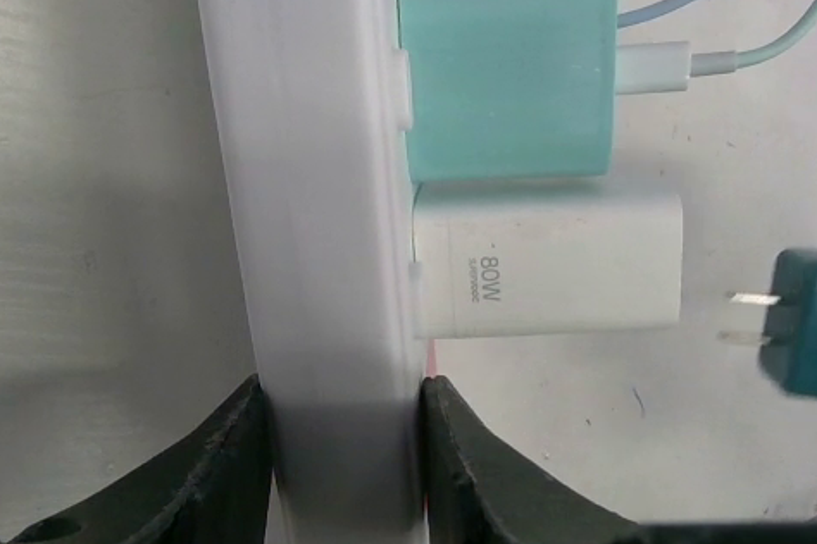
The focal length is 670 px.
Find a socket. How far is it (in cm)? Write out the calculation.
Position in the image: (318, 169)
Opposite edges: (243, 279), (408, 255)
Apparent size = √((408 - 243)² + (279 - 255)²) = 167 px
True size ≈ 3.0 cm
Depth = focal length · true size / apparent size = 670 · 3.0 / 167 = 12.0 cm
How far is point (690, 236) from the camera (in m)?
0.338
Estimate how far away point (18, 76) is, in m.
0.136
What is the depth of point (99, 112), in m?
0.148
